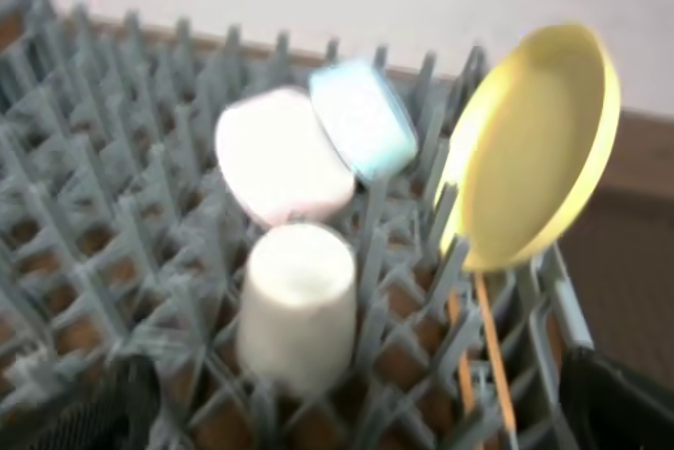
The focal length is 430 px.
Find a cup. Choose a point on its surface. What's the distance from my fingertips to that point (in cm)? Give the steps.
Where the fingertips would meet: pixel (350, 370), depth ≈ 9.5 cm
Cup: pixel (299, 298), depth ≈ 21.1 cm
Ahead = object depth − fingertip depth = 21.1 − 9.5 = 11.6 cm
Right of the fingertips ≈ -2.6 cm
Down from the fingertips ≈ 0.5 cm
Straight-line distance = √(ahead² + right² + down²) = √(11.6² + (-2.6)² + 0.5²) = 11.9 cm
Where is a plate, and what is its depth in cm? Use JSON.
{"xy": [535, 139], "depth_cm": 31.1}
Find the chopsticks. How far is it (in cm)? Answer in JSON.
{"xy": [493, 350], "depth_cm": 30.1}
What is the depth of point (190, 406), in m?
0.27
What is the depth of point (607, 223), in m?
0.44
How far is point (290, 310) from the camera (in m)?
0.21
